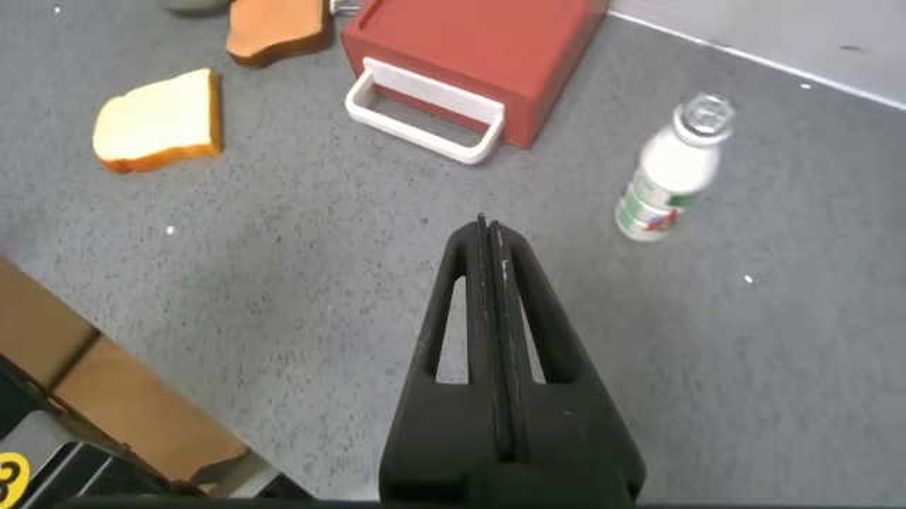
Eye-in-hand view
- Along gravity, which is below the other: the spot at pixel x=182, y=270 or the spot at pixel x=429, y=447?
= spot at pixel x=182, y=270
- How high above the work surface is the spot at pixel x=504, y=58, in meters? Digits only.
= 0.076
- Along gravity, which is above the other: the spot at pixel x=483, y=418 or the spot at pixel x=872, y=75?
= spot at pixel x=483, y=418
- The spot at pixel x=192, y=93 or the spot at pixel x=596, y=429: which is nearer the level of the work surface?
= spot at pixel x=192, y=93
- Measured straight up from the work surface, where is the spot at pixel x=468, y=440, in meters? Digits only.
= 0.303
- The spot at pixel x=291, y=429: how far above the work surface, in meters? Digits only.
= 0.000
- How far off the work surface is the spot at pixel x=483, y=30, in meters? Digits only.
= 0.075
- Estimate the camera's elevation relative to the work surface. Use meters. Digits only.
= 0.381
